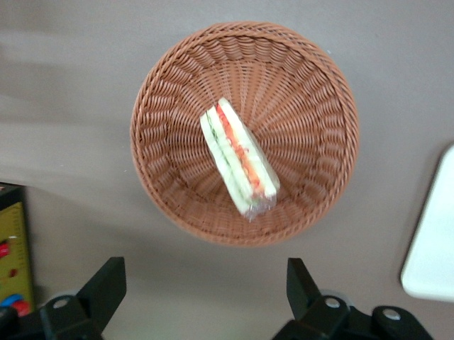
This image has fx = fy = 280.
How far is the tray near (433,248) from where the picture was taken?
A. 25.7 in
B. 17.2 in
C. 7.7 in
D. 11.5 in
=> B. 17.2 in
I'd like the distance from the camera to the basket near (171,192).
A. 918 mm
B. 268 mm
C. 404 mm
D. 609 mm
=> C. 404 mm
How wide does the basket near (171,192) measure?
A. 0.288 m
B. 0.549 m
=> A. 0.288 m
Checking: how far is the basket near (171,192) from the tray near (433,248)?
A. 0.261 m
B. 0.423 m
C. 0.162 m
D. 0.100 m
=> B. 0.423 m
